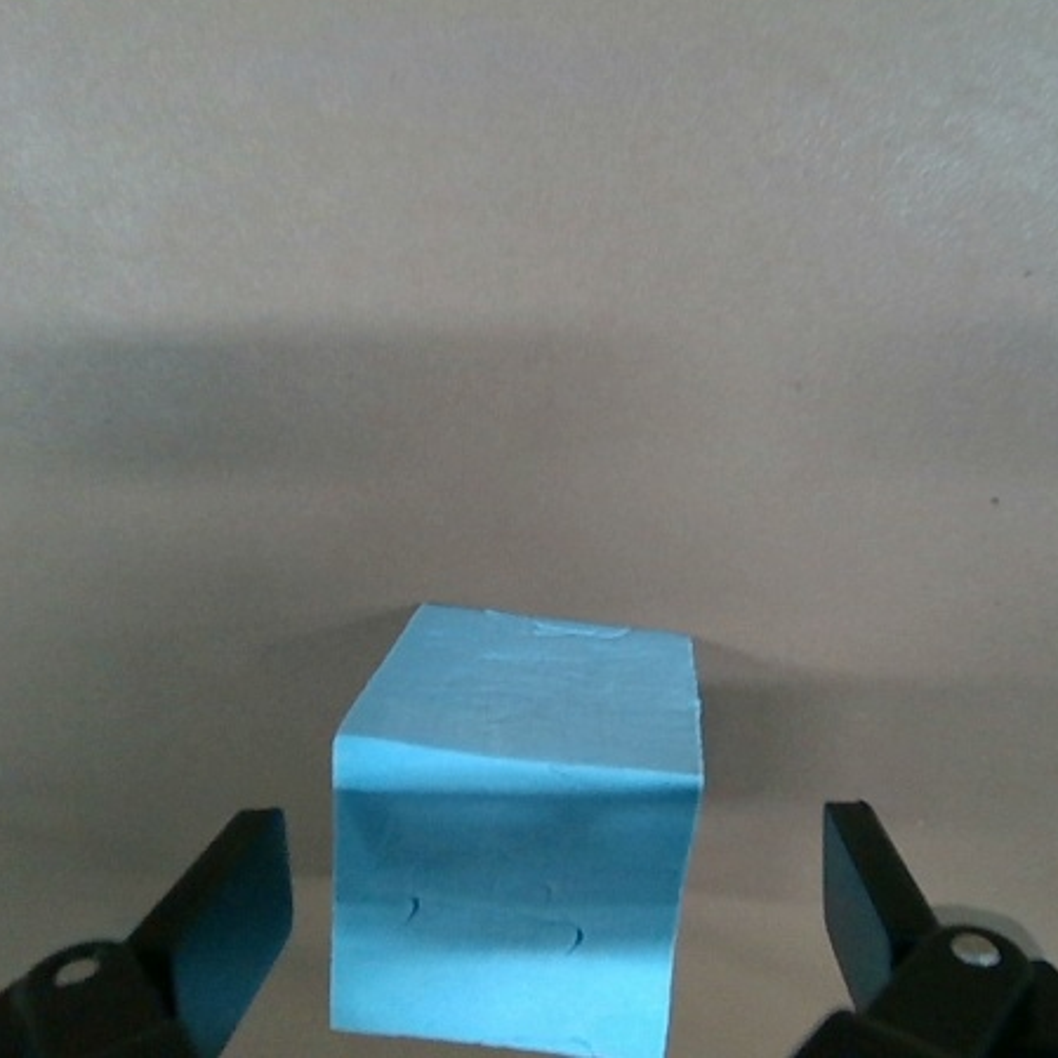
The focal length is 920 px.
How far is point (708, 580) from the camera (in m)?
0.199
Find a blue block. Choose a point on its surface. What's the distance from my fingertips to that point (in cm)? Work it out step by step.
Where the fingertips would meet: pixel (558, 828), depth ≈ 16.4 cm
Blue block: pixel (521, 752), depth ≈ 14.6 cm
Ahead = object depth - fingertip depth = 14.6 - 16.4 = -1.8 cm
Right of the fingertips ≈ -0.5 cm
Down from the fingertips ≈ -1.9 cm
Total distance = sqrt(ahead^2 + right^2 + down^2) = sqrt((-1.8)^2 + (-0.5)^2 + (-1.9)^2) = 2.7 cm
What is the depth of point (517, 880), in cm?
14.6
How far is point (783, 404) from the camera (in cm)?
18.9
